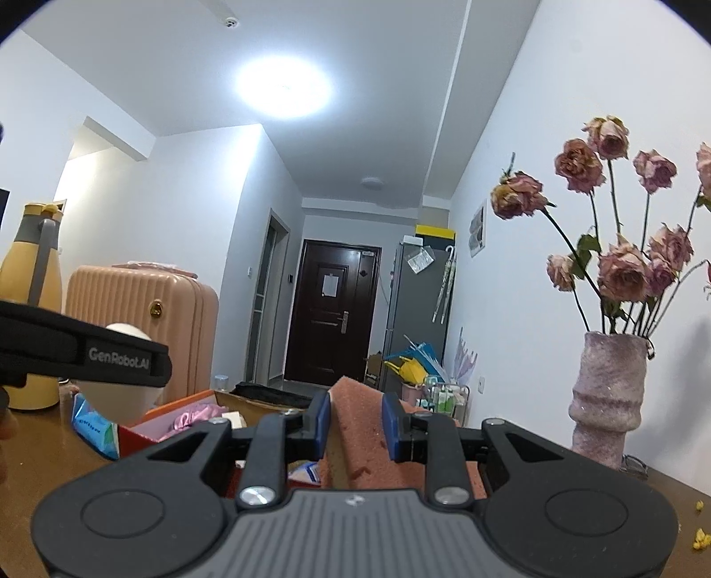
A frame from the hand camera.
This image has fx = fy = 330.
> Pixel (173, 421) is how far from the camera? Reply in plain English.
That's 0.34 meters.
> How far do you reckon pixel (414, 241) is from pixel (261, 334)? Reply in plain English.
Somewhere around 2.16 meters.
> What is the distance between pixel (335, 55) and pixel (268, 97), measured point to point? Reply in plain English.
Best guess: 0.81 meters.
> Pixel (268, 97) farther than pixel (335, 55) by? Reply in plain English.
Looks like 0.54 meters.
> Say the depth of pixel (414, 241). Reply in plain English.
Maybe 3.04 meters.
